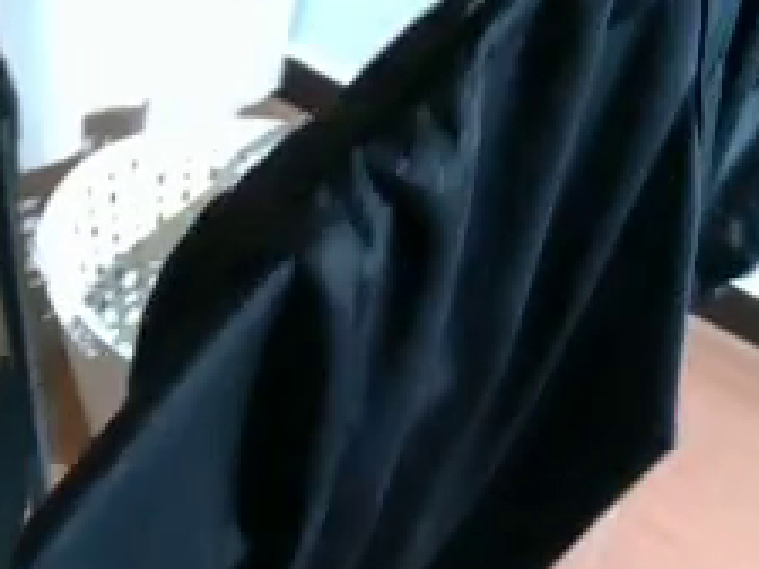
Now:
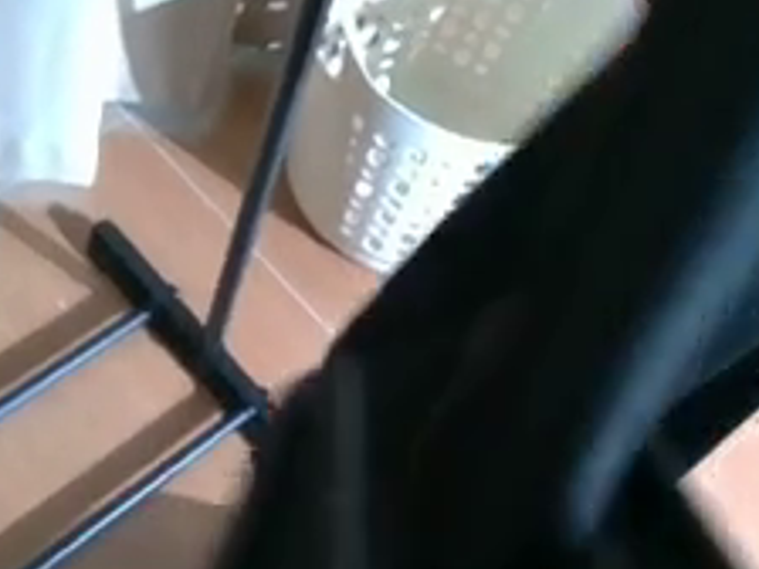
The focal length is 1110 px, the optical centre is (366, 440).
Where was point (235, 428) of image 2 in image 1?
out of view
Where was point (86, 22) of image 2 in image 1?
out of view
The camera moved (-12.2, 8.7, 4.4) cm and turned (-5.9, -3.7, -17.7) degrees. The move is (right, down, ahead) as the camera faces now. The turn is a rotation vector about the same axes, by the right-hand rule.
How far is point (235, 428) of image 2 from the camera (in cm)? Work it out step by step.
Match in image 1: out of view, so can't triangulate
Estimated depth: about 126.1 cm
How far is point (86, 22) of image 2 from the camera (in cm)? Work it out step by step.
Match in image 1: out of view, so can't triangulate
Estimated depth: about 107.5 cm
